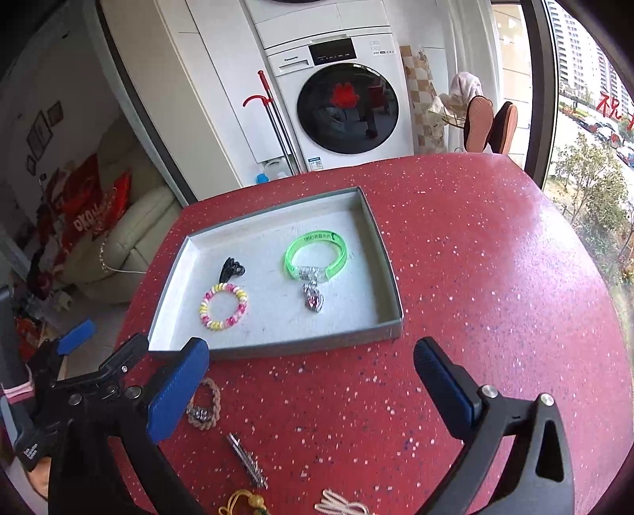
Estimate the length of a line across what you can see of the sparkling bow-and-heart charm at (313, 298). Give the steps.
Physical span ≈ 3.5 cm
Opposite edges: (310, 280), (316, 312)
Span in pixels = √((316 - 310)² + (312 - 280)²) = 33 px
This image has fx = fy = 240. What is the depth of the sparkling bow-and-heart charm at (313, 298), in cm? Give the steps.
Distance = focal length × physical span / span in pixels = 240 × 3.5 / 33 = 25.5 cm
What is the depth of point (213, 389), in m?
0.221
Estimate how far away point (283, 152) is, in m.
1.005
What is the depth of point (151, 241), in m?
0.960
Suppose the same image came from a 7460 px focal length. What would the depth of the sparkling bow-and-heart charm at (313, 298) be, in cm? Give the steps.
Distance = focal length × physical span / span in pixels = 7460 × 3.5 / 33 = 791.2 cm
